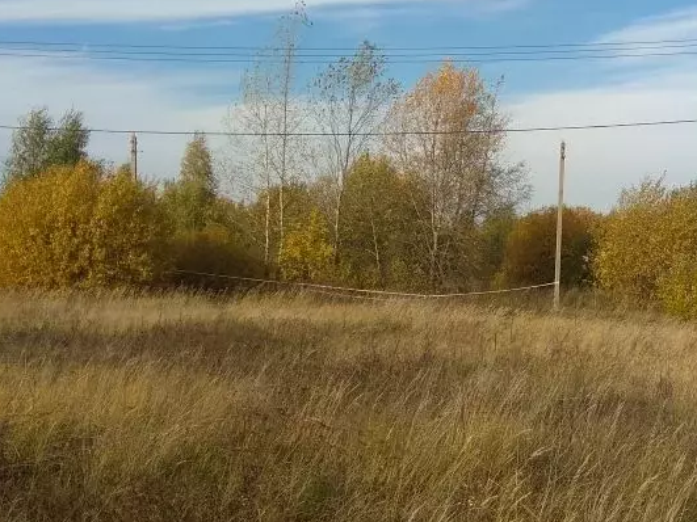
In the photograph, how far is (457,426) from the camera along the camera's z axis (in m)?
5.76

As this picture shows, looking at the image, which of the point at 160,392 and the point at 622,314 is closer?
the point at 160,392

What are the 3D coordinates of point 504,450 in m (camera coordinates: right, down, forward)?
(0.94, 1.14, 5.36)

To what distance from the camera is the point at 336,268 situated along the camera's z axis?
3112cm

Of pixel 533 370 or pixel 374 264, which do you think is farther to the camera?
pixel 374 264

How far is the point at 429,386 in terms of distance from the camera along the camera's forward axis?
7907mm

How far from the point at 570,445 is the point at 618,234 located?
24029mm

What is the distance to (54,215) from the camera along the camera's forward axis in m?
24.6

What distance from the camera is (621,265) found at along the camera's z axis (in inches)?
1102

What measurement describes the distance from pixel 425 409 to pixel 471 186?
27.2m

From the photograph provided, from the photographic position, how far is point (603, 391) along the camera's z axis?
7.84 m

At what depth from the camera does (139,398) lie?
6.48 m

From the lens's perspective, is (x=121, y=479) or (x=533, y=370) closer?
(x=121, y=479)

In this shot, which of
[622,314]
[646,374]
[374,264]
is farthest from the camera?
[374,264]

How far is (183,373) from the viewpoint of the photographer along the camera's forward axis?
8.09 m

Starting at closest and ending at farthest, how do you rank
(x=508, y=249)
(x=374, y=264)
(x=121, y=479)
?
1. (x=121, y=479)
2. (x=374, y=264)
3. (x=508, y=249)

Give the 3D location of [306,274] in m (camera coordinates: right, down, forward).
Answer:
(-1.36, 0.47, 30.48)

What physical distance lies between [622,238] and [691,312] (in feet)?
17.5

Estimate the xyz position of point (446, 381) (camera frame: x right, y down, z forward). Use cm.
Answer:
(93, 113, 842)

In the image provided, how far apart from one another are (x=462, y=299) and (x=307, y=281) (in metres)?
5.19

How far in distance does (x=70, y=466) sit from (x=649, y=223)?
2514cm

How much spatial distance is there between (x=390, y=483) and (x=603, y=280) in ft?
82.3

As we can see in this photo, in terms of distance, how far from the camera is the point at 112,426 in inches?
226
